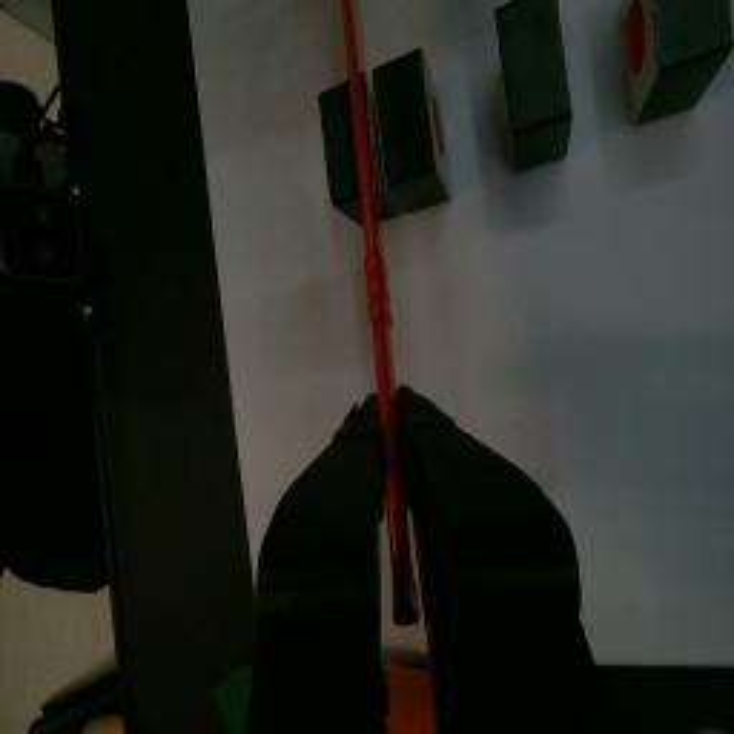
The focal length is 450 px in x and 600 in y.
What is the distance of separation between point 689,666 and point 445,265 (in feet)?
0.52

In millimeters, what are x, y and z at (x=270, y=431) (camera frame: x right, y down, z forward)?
(-53, 26, 242)

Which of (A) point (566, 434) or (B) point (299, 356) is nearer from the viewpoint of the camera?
(A) point (566, 434)

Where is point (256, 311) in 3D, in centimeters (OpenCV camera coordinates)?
(-6.1, -2.3, 24.3)

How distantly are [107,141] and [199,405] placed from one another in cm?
13.8

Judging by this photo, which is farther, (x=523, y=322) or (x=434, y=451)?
(x=523, y=322)

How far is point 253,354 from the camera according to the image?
24.4 cm

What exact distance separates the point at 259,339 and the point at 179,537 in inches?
4.11

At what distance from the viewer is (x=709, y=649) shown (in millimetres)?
177

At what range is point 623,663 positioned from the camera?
0.19m

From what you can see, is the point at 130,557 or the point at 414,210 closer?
the point at 414,210

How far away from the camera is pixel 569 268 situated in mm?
191

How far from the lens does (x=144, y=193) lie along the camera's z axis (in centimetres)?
26.6

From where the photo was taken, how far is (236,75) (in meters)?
0.24

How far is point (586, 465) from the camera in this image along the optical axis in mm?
191

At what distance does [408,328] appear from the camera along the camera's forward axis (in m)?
0.21

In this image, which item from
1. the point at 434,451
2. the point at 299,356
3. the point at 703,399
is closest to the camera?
the point at 434,451

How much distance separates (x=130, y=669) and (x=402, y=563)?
10.30 inches

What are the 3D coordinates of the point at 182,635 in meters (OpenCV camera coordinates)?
(-0.112, 0.120, 0.266)

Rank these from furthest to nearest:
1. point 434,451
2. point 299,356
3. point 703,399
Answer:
point 299,356 > point 703,399 > point 434,451

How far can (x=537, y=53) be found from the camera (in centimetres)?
15.1

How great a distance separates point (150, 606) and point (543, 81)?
29.3cm

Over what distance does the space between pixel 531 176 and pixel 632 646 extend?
15.6 centimetres
